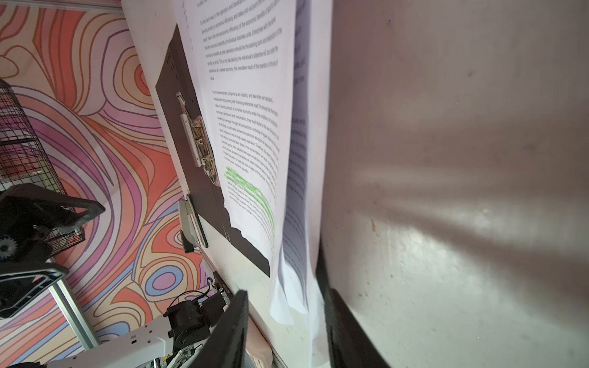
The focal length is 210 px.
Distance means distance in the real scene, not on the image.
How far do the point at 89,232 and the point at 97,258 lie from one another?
0.261ft

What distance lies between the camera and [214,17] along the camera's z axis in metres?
0.150

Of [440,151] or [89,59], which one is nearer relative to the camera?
[440,151]

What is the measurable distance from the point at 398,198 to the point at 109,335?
3.162ft

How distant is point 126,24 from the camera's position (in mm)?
606

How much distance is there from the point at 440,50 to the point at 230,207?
0.264 metres

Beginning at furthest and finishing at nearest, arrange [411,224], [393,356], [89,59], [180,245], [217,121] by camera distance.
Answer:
[180,245] → [89,59] → [217,121] → [393,356] → [411,224]

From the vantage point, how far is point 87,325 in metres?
0.615

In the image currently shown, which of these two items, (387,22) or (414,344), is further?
(414,344)

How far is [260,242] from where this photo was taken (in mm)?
241

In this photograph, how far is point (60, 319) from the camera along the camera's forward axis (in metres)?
0.595

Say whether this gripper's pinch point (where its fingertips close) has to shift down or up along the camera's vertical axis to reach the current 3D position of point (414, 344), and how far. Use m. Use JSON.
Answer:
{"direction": "down", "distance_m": 0.034}

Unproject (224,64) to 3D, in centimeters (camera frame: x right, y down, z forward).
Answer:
(-4.6, -8.7, 16.1)

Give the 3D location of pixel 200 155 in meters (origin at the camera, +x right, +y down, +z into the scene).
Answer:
(-0.128, -0.039, 0.317)

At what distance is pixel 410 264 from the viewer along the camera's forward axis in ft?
0.334

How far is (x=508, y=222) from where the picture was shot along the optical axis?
0.069 m

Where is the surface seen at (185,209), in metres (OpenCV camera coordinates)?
(-0.273, 0.068, 0.573)

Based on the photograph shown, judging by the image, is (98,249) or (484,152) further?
(98,249)

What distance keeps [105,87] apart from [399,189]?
80.3cm

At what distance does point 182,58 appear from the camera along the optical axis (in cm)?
27.1

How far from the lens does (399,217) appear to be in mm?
99

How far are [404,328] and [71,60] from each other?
0.863m

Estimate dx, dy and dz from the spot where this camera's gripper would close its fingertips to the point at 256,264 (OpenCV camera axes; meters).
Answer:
(-0.037, 0.055, 0.193)

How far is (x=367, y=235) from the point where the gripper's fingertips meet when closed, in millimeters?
59

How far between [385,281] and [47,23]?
88.1 centimetres

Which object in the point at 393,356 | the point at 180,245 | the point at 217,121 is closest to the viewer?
the point at 393,356

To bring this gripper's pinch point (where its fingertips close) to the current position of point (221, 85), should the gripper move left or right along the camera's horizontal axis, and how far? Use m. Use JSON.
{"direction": "left", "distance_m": 0.052}
